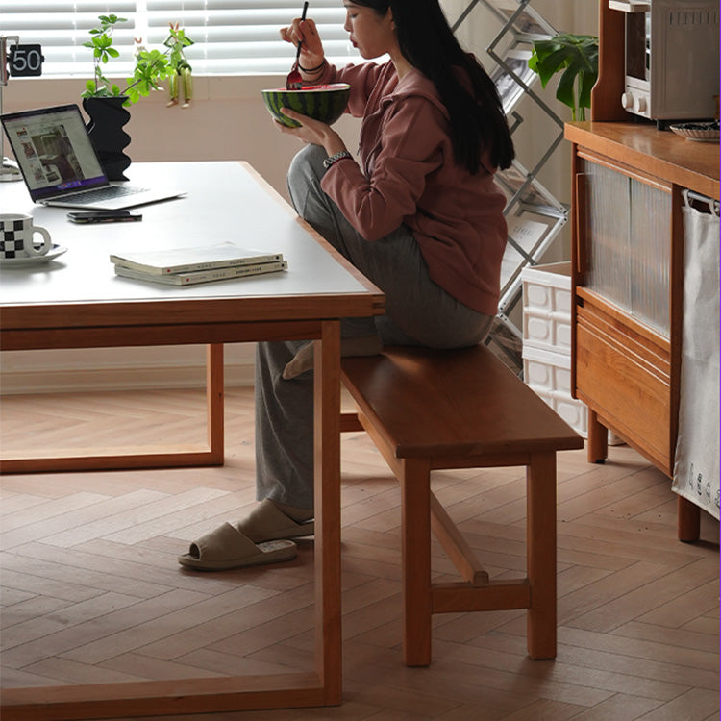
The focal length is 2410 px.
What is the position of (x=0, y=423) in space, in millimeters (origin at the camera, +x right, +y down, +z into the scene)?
(-1093, 191, 7325)

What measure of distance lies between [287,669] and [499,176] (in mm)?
3928

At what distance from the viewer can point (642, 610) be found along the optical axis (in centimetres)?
480

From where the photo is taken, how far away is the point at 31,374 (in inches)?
314

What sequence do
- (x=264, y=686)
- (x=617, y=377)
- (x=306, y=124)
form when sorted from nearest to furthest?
(x=264, y=686) → (x=306, y=124) → (x=617, y=377)

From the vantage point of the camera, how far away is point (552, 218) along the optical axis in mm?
7692

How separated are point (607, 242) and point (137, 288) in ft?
8.19

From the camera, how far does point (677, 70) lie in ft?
19.8

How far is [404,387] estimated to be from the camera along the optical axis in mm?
4715

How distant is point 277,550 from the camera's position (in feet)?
17.3

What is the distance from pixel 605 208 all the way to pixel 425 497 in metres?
2.01

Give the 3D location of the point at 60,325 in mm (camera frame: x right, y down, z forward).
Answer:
(-448, -52, 3597)

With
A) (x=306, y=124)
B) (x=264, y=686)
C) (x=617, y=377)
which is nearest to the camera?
(x=264, y=686)

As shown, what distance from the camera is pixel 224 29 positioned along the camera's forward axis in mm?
8146

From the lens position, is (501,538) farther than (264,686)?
Yes

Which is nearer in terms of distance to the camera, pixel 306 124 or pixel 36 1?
pixel 306 124

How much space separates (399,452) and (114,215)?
3.70 feet

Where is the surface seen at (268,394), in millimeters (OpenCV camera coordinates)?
(-203, 75, 5334)

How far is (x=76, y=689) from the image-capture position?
4121mm

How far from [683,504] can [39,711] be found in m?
1.88

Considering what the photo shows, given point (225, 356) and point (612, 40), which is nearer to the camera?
point (612, 40)

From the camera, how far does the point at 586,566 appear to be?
5.22 metres

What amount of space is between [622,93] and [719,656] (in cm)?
245
